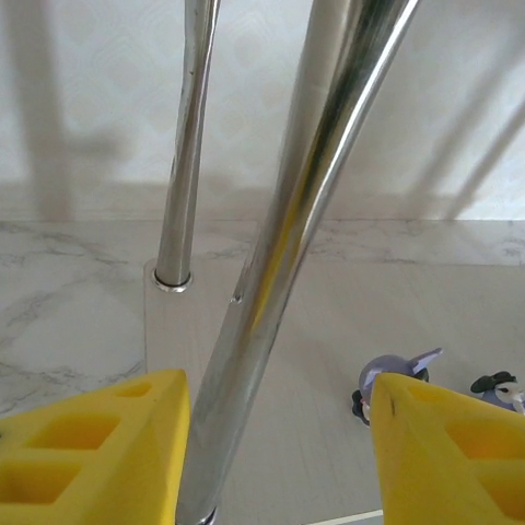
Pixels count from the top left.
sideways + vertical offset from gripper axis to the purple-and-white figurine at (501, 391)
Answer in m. right by 0.150 meters, down by 0.148 meters
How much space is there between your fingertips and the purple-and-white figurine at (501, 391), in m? 0.255 meters
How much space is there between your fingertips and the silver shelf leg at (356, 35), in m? 0.072 meters
